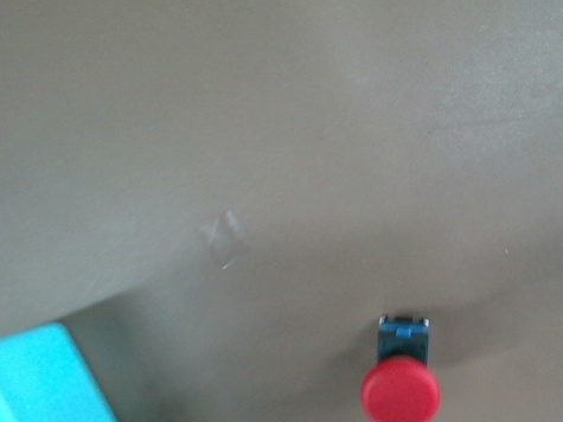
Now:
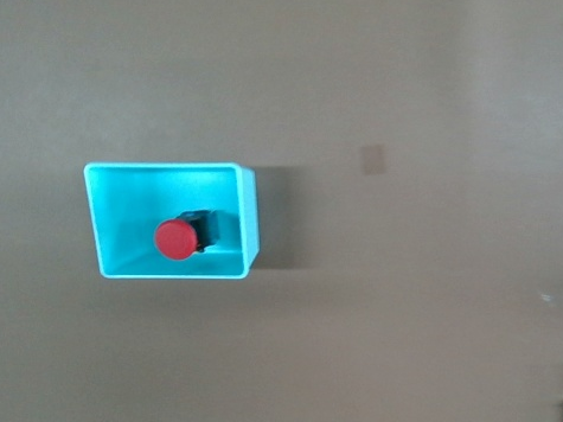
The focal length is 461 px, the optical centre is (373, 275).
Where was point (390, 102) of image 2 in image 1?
[211, 137]
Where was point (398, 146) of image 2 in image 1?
[254, 199]
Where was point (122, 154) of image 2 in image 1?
out of view
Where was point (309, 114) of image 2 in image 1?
[102, 206]
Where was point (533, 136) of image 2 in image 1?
[467, 94]
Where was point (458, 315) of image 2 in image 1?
out of view
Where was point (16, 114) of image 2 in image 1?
out of view
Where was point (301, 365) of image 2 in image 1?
out of view
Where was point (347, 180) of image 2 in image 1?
[202, 282]
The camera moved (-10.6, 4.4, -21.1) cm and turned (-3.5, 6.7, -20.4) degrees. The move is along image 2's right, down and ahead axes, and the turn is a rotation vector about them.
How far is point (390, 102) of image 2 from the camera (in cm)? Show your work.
Match in image 1: (211, 137)
Lens distortion: small
Without the rotation = (211, 137) rotated by (3.5, -6.7, 20.4) degrees = (213, 38)
Disparity in x = 213 - 390 = -177 px
Pixels from centre = 213 - 373 = -160 px
Depth = (focal length * move right - pixels from centre * move ahead) / disparity = (461 * (-10.6) - (-160) * (-21.1)) / (-177) = (-4886.6 - 3376) / (-177) = -8262.6 / (-177) = 46.7 cm
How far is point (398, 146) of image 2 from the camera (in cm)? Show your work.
Match in image 1: (254, 199)
Lens distortion: small
Without the rotation = (254, 199) rotated by (3.5, -6.7, 20.4) degrees = (235, 119)
Disparity in x = 235 - 398 = -163 px
Pixels from centre = 235 - 373 = -138 px
Depth = (focal length * move right - pixels from centre * move ahead) / disparity = (461 * (-10.6) - (-138) * (-21.1)) / (-163) = (-4886.6 - 2911.8) / (-163) = -7798.4 / (-163) = 47.8 cm
